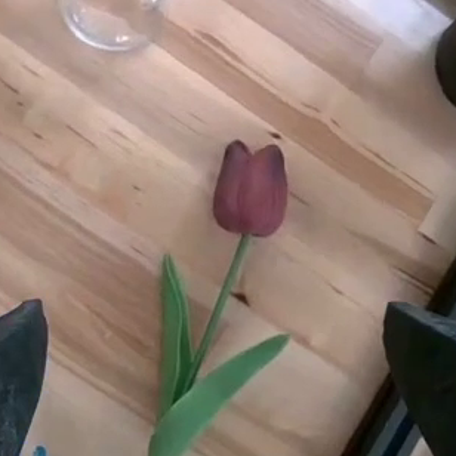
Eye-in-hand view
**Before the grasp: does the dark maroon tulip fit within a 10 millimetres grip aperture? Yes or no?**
no

